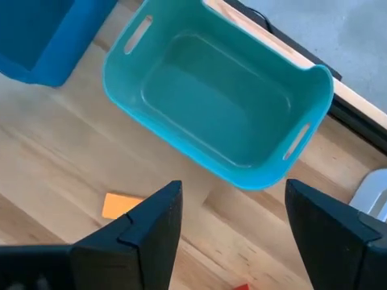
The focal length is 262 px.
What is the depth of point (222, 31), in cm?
30.8
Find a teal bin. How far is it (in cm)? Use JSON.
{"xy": [215, 105], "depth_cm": 32.9}
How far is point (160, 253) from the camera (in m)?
0.08
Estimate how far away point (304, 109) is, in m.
0.30
